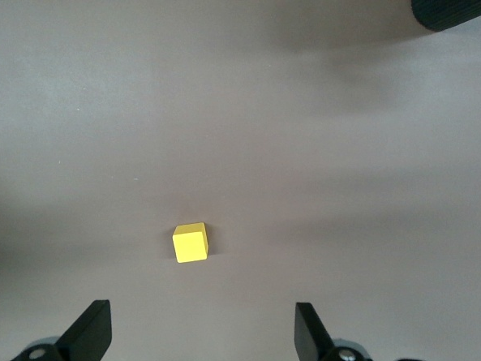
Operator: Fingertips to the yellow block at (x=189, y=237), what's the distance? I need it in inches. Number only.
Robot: 13.2
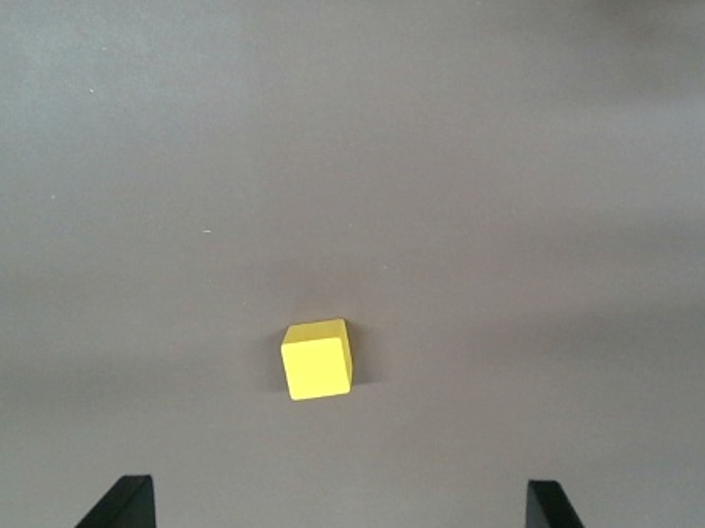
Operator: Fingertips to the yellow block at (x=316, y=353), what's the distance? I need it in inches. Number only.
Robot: 13.2
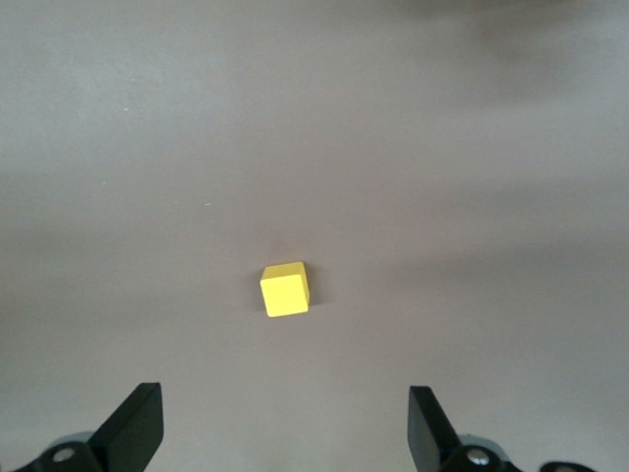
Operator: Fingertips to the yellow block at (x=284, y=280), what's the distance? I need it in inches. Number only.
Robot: 12.7
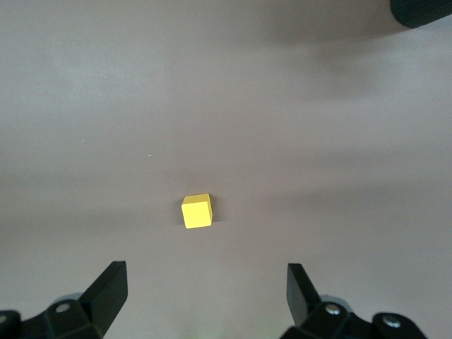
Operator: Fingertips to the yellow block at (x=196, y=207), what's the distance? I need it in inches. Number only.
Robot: 13.2
